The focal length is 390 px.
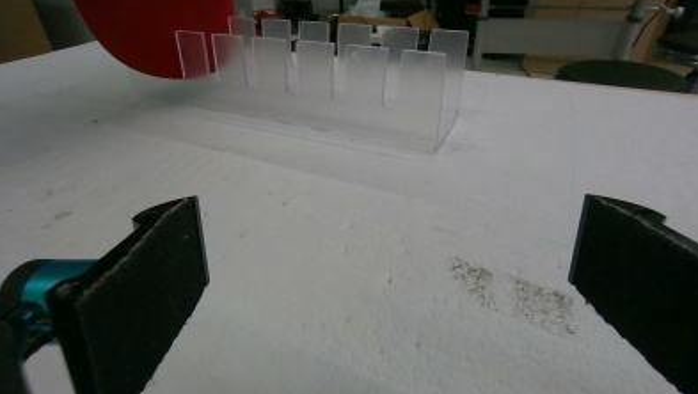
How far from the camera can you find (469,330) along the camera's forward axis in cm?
15.7

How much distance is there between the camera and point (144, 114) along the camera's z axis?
35.0cm

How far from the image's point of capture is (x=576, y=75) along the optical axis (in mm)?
1159

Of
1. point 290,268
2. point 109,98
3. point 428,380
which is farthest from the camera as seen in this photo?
point 109,98

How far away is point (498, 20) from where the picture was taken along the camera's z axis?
1.888 metres

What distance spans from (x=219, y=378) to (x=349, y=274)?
71 mm

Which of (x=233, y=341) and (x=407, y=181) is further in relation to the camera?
(x=407, y=181)

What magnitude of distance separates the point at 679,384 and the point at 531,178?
0.197m

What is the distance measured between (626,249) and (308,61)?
24.0 centimetres

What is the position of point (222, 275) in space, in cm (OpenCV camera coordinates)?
(-6.1, 3.8, 18.5)

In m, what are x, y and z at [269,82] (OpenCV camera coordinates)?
(-0.063, -0.090, 0.301)

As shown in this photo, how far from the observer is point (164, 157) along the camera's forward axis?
283 millimetres

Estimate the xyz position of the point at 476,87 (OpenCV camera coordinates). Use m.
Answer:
(0.128, -0.109, 0.386)

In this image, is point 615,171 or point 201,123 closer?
point 615,171

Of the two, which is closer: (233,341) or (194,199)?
(194,199)

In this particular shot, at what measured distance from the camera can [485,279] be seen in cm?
18.0

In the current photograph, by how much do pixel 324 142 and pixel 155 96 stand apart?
0.202m

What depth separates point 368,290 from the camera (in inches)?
6.94

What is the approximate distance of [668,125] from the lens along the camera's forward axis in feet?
0.995

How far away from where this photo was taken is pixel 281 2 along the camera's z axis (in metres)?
3.317

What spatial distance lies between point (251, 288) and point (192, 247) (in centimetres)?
10.0

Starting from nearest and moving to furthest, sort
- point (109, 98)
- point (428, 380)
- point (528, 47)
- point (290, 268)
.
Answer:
point (428, 380) → point (290, 268) → point (109, 98) → point (528, 47)

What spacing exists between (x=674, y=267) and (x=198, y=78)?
0.345m
